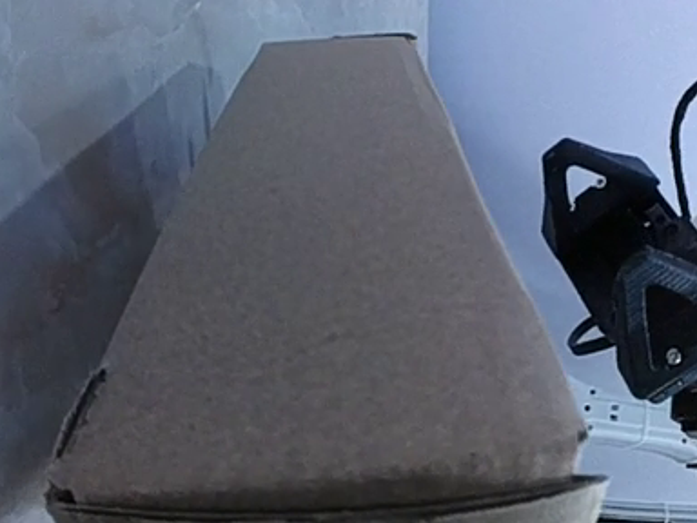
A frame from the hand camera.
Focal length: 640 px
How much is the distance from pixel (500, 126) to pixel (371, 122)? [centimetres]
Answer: 64.5cm
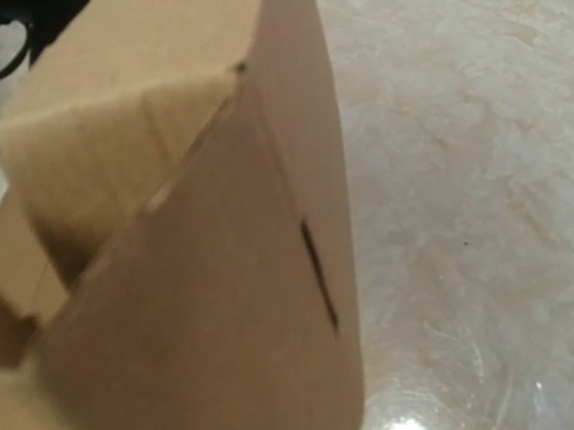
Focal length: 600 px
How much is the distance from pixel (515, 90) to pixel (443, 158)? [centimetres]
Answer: 10.4cm
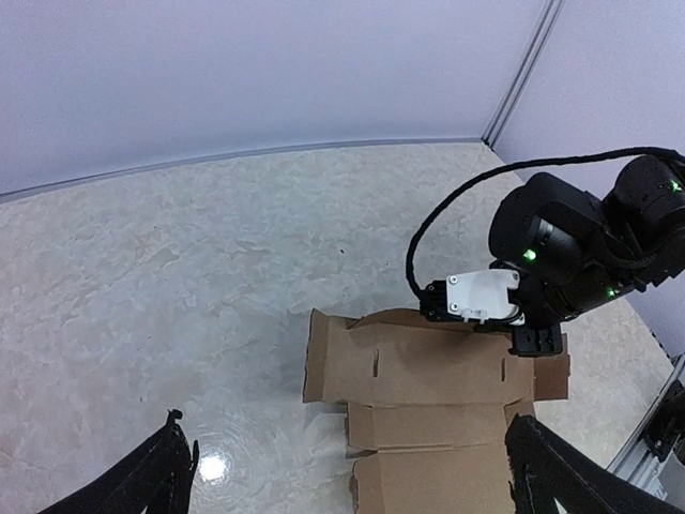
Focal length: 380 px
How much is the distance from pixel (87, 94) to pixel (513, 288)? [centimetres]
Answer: 60.1cm
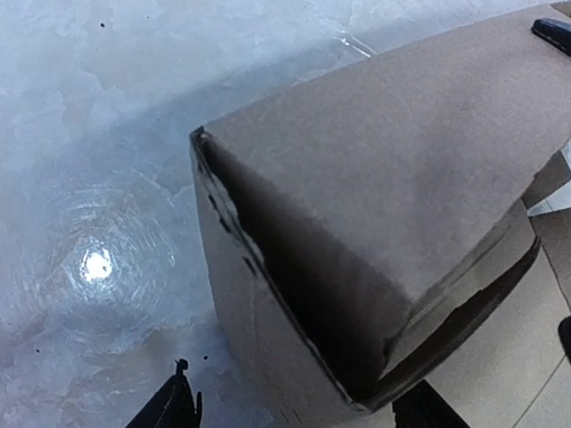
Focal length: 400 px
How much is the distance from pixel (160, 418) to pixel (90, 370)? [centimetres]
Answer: 7.1cm
